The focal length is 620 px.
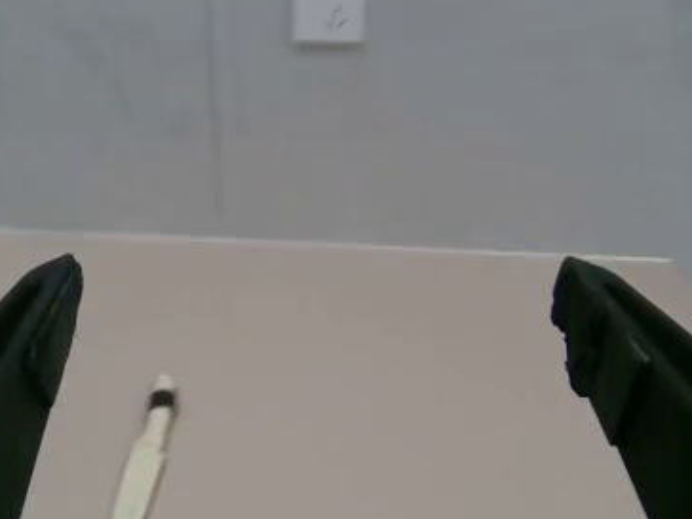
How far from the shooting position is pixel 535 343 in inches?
24.28

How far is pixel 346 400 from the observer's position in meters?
0.522

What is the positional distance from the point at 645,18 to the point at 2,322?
0.808 metres

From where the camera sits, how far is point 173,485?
1.399 ft

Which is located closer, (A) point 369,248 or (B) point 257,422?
(B) point 257,422

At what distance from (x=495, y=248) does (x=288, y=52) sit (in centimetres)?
37.9

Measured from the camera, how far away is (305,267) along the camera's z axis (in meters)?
0.707

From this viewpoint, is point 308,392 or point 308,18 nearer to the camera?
point 308,392

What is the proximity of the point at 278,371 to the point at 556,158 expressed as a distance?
0.480 m

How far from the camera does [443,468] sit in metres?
0.467

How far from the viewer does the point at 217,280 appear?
66.8 centimetres

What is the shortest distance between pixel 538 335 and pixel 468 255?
0.162 m

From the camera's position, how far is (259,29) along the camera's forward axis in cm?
74.8

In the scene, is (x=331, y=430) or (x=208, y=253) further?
(x=208, y=253)

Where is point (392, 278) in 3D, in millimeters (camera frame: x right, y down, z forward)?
(48, 22, 700)

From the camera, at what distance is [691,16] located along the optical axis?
0.744 meters

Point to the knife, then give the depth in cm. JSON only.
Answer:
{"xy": [141, 491], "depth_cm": 41.8}

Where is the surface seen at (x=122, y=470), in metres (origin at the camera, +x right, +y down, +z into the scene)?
(-0.164, 0.155, 0.432)
